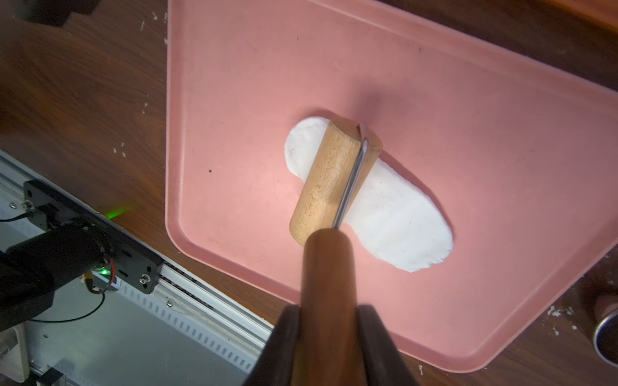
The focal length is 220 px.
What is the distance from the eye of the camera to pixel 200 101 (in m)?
0.204

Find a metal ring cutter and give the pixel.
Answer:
(607, 334)

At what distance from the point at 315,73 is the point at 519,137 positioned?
6.50 inches

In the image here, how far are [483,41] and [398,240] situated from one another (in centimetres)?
15.7

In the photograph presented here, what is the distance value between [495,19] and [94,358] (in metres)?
0.740

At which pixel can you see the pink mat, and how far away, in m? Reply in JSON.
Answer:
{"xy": [234, 99], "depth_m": 0.198}

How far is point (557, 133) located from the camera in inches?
6.36

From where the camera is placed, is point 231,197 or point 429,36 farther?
point 231,197

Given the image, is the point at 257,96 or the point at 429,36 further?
the point at 257,96

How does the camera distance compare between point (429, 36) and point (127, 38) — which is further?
point (127, 38)

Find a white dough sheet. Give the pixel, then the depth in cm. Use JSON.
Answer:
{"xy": [395, 217], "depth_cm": 19.8}

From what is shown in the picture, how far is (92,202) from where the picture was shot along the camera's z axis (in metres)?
0.282

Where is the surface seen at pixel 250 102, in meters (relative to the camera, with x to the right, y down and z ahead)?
(-0.058, -0.077, 0.195)

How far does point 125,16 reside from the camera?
0.636ft

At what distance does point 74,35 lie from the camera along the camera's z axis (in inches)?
8.27

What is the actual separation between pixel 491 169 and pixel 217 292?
0.333 m

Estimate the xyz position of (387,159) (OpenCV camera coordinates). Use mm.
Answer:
(63, -28, 190)

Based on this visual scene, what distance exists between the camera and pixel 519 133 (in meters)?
0.166

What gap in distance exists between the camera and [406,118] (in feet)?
0.580

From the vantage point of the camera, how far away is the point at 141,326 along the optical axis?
1.171 ft
